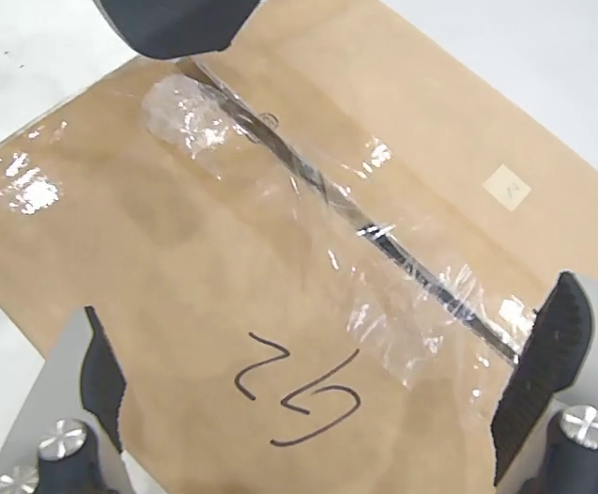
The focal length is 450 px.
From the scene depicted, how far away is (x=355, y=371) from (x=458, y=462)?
4.8 cm

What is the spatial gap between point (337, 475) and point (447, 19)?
1557mm

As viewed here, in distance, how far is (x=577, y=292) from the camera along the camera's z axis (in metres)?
0.085

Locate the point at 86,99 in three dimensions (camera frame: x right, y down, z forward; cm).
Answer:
(-9.0, -6.2, 19.8)

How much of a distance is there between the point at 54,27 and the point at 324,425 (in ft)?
1.517

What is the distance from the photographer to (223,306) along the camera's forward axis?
0.165 m

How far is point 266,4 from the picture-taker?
24.1 cm

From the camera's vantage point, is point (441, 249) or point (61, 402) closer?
point (61, 402)

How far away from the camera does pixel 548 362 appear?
0.083m

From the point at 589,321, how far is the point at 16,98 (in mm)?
461

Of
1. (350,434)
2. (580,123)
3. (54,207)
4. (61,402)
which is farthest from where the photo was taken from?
(580,123)

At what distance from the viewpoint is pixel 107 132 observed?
192 millimetres

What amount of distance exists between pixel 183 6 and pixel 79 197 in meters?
0.080

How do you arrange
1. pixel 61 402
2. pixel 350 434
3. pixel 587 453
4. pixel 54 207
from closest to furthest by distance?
pixel 587 453
pixel 61 402
pixel 350 434
pixel 54 207

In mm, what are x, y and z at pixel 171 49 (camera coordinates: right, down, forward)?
(-44, -68, 160)

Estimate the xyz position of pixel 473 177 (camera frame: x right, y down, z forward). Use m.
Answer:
(0.079, -0.032, 0.203)

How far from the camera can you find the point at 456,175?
0.665 feet

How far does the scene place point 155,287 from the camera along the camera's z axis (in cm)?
16.6

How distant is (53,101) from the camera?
1.327 feet

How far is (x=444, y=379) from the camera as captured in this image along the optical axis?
15.7 cm

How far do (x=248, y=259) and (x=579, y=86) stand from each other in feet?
5.122

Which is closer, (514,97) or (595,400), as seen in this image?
(595,400)
